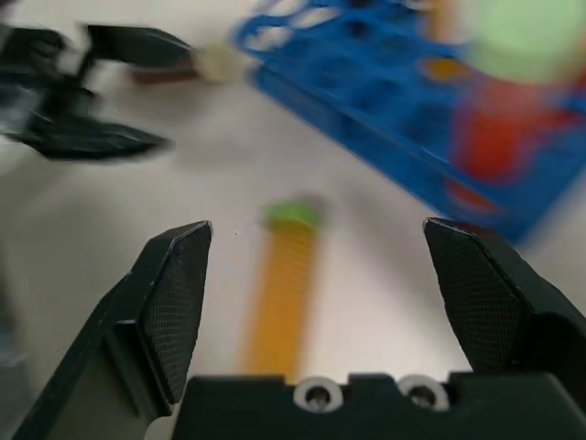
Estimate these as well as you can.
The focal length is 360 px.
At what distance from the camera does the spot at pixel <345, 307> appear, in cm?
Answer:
20
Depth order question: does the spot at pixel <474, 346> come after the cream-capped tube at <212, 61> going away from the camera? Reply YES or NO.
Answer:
NO
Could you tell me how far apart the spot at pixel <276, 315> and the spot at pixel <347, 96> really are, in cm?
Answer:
13
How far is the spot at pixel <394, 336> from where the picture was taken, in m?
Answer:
0.18
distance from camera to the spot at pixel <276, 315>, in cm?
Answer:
20
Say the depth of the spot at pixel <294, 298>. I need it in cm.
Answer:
20
